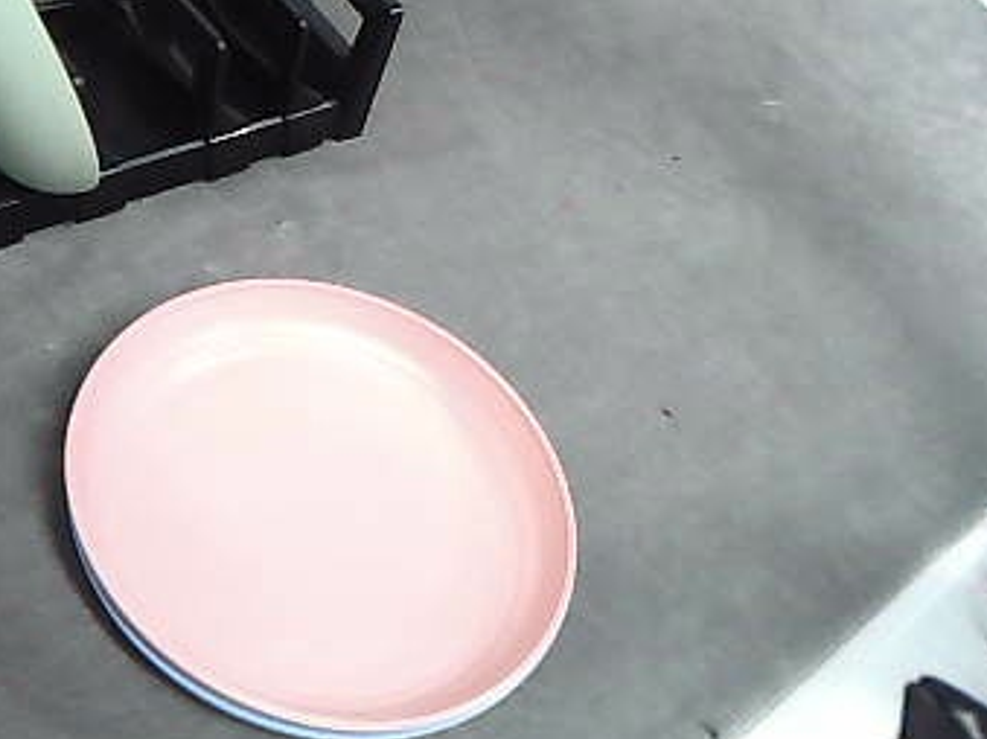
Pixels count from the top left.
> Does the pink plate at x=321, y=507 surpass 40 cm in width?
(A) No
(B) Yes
(A) No
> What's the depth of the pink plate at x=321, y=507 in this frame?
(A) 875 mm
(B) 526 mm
(B) 526 mm
